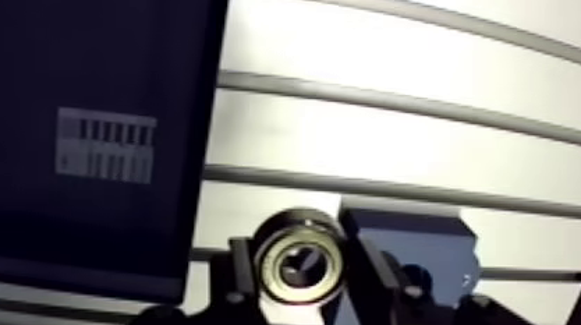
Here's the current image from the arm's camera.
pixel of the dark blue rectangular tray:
[81, 106]
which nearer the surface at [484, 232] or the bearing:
The bearing.
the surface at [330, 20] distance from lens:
10.3 in.
